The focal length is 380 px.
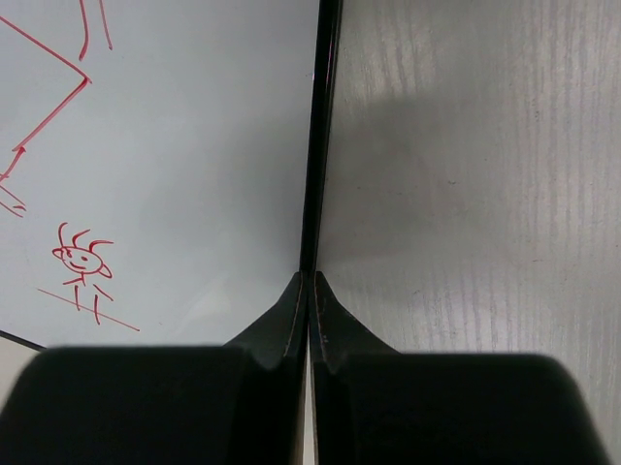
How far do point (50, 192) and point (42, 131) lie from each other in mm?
28

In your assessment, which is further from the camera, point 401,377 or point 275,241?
point 275,241

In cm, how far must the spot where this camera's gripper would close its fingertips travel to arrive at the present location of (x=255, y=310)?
3.2

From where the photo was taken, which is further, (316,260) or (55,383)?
(316,260)

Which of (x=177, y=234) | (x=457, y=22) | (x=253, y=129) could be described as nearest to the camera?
(x=457, y=22)

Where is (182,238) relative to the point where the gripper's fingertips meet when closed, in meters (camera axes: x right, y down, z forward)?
(-0.055, -0.015, 0.009)

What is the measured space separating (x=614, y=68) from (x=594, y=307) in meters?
0.072

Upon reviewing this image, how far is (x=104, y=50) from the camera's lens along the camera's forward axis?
132mm

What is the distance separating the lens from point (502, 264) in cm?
12.1

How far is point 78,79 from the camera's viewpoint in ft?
0.455

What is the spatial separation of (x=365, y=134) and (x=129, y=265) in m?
0.127

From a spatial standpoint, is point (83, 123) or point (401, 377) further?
point (83, 123)

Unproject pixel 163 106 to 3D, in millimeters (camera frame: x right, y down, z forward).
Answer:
(-54, -46, 133)

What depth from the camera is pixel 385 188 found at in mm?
123

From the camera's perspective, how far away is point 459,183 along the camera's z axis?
0.377 feet

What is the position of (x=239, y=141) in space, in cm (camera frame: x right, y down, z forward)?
(-2.6, -3.3, 13.1)

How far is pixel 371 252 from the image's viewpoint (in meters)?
0.135

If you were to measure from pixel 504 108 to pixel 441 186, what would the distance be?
1.09 inches

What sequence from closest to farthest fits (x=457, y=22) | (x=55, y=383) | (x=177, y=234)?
(x=55, y=383) → (x=457, y=22) → (x=177, y=234)

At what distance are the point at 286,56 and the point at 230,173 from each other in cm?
4.5

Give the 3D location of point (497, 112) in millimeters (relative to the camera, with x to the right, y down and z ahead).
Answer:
(52, -34, 104)

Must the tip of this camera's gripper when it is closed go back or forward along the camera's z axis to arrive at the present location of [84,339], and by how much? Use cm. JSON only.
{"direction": "forward", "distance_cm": 5.5}

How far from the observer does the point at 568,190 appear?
0.348 feet

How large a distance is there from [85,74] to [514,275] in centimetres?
17.0

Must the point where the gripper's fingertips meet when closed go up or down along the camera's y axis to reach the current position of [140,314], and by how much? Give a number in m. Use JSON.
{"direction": "down", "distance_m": 0.024}

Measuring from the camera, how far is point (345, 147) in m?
0.122

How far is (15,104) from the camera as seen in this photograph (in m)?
0.149
